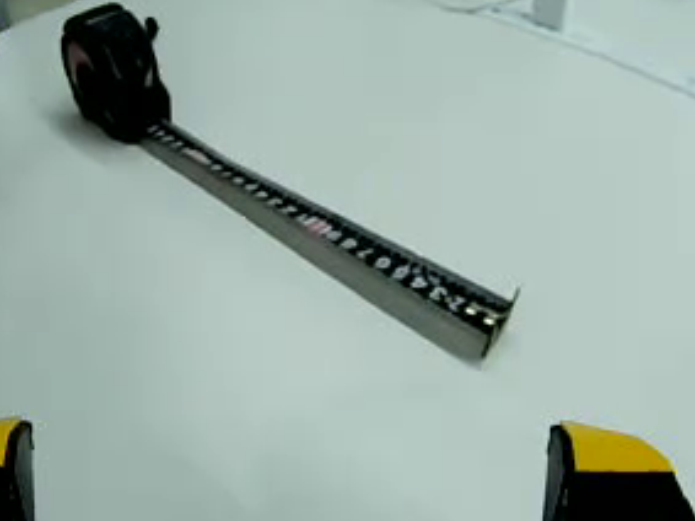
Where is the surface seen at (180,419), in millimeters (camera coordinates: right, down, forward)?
(-63, 64, 190)

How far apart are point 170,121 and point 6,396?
21.3cm

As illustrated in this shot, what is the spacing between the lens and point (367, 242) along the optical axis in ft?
0.802

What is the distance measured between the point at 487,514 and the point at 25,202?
297 mm

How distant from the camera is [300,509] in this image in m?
0.168

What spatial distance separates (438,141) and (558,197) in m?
0.086

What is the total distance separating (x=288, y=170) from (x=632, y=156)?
0.768 ft

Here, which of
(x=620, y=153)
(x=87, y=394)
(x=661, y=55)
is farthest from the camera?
(x=661, y=55)

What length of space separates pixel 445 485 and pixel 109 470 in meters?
0.122

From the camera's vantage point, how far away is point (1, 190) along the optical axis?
28.3 cm

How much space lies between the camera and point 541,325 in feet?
0.735

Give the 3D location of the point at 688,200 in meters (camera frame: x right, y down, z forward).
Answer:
(0.223, -0.028, 0.285)

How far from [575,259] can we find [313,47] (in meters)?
0.289

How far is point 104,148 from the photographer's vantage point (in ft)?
1.035

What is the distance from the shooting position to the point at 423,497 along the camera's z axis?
0.563ft

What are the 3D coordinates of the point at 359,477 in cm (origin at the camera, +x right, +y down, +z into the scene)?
(0.6, 7.9, 17.7)

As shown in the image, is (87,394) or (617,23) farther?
(617,23)

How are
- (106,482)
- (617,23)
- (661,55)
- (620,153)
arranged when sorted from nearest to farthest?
(106,482) < (620,153) < (661,55) < (617,23)

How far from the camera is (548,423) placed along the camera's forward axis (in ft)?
0.628

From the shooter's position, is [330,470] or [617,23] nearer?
[330,470]

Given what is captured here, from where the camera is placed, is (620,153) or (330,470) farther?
(620,153)

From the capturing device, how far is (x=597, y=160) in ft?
1.021

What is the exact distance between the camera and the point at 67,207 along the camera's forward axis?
27.2 cm
